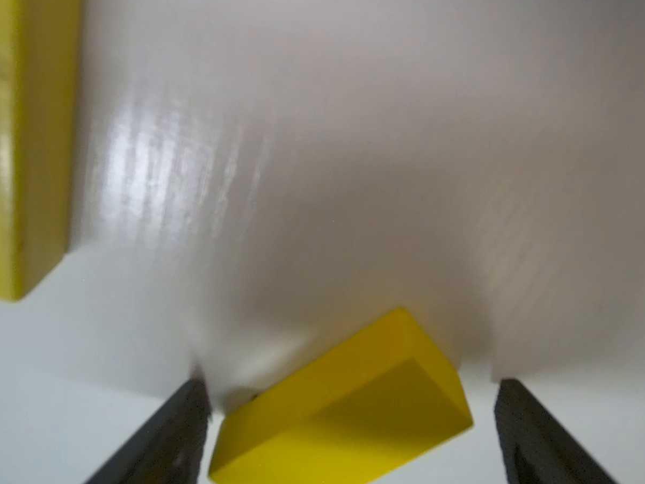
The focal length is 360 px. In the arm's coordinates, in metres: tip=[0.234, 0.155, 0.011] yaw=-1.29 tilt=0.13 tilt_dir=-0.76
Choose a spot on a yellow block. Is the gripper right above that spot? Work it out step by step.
Yellow block: pixel (372, 403)
Spot straight below the gripper: (345, 408)
Offset right in the picture ≈ 0.005 m
Offset up in the picture ≈ 0.013 m
Picture right, in the arm's axes = (cos(yaw), sin(yaw)) = (cos(-1.29), sin(-1.29)) = (0.277, -0.961)
Picture up, in the arm's axes = (-sin(yaw), cos(yaw)) = (0.961, 0.277)
Move = offset right × picture right + offset up × picture up = 0.005 × (0.277, -0.961) + 0.013 × (0.961, 0.277) = (0.014, -0.001) m
New position = tip + move = (0.234, 0.155) + (0.014, -0.001) = (0.248, 0.154) m
Length of the move = √(0.014² + (-0.001)²) = 0.014 m
Lined up (within 0.02 m)? 0.014 < 0.02, so yes
